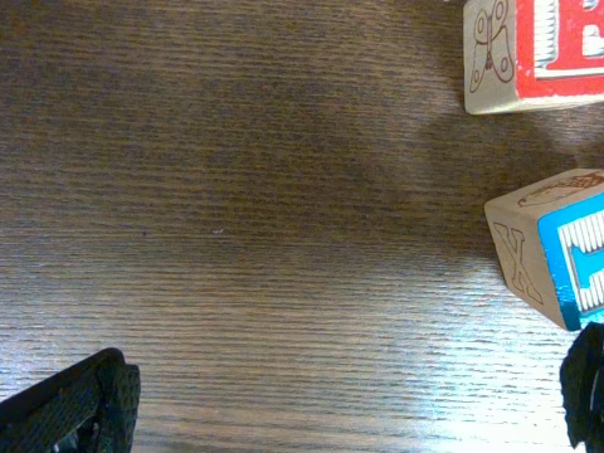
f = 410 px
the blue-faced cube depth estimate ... 3.4 in
